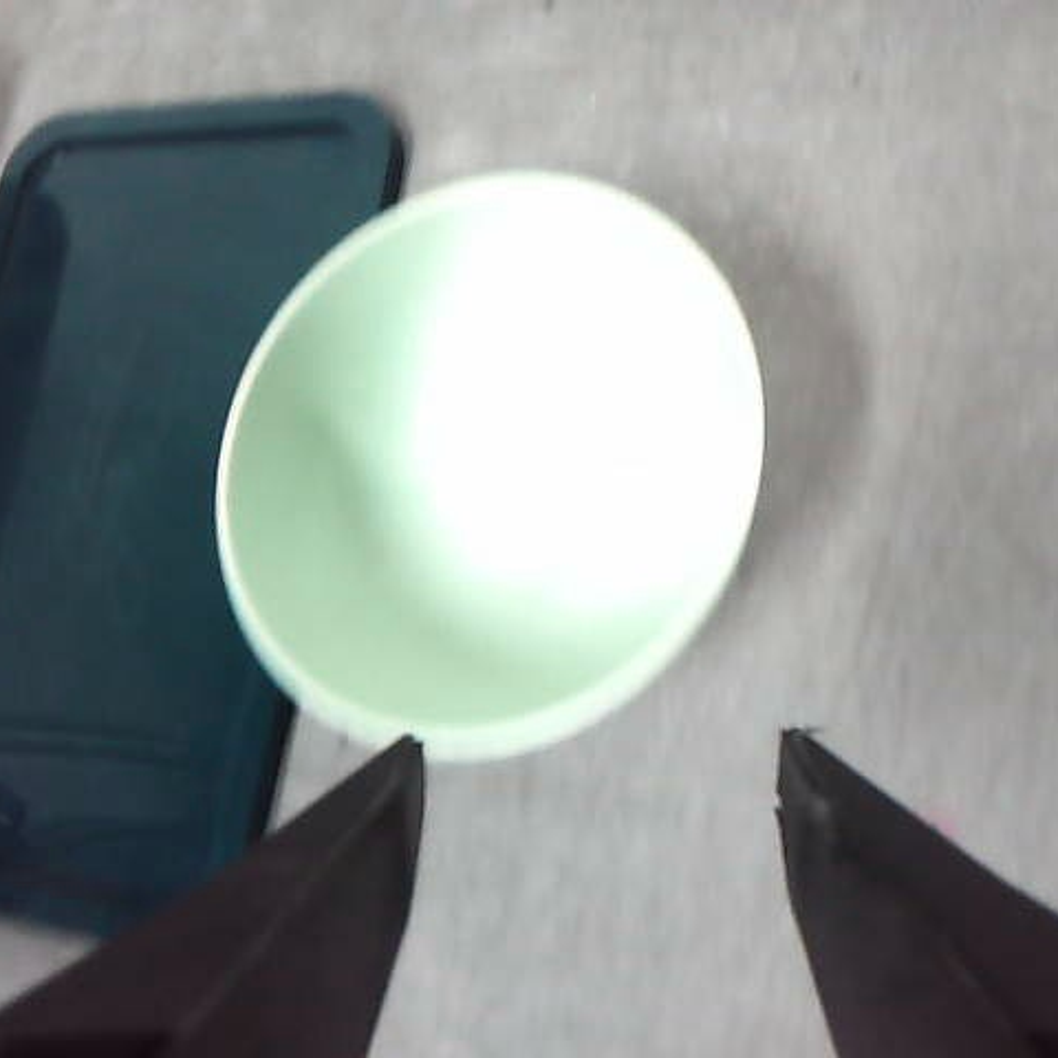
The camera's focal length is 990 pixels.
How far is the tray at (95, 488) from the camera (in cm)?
31.9
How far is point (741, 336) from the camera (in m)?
0.229
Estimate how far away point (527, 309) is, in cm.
28.4
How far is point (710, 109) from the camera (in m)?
0.301
